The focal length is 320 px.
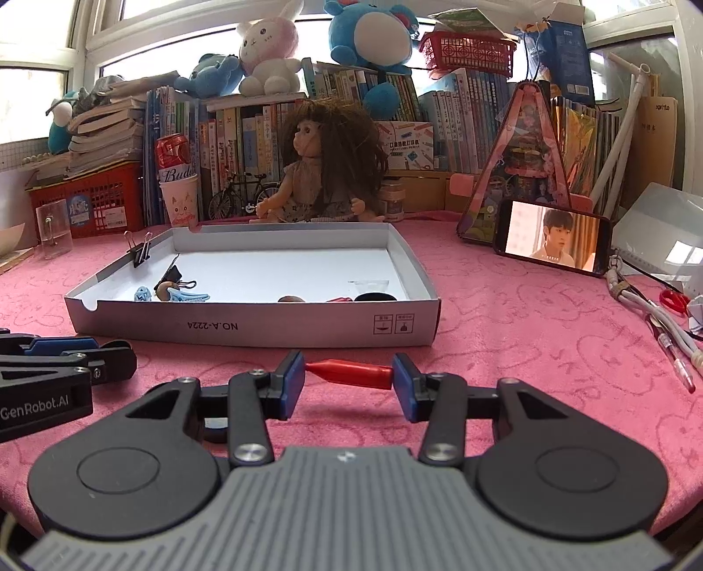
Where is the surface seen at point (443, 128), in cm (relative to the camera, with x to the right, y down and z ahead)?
(18.9, -29.9, 57.5)

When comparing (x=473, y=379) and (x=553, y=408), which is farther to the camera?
(x=473, y=379)

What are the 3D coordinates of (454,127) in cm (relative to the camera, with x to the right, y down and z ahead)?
(21.2, -30.2, 57.5)

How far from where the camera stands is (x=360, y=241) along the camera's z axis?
41.5 centimetres

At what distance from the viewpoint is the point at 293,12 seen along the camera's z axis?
59.0 centimetres

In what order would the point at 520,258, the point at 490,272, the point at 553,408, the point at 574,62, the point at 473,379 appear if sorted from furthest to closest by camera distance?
the point at 574,62 → the point at 520,258 → the point at 490,272 → the point at 473,379 → the point at 553,408

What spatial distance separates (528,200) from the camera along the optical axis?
381 mm

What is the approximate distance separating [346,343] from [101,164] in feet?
2.173

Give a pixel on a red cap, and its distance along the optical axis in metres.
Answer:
(352, 374), 0.146 metres

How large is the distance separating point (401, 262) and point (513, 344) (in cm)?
15.0

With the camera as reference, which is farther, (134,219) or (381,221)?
(134,219)

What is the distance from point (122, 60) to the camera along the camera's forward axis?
64.3cm

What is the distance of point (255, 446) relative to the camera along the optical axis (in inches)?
2.30

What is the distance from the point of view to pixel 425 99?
23.00 inches

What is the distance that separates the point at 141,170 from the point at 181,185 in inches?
6.04

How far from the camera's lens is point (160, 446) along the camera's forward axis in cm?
5.2

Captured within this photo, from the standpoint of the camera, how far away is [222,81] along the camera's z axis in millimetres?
572

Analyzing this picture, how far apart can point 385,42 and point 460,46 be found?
160 millimetres
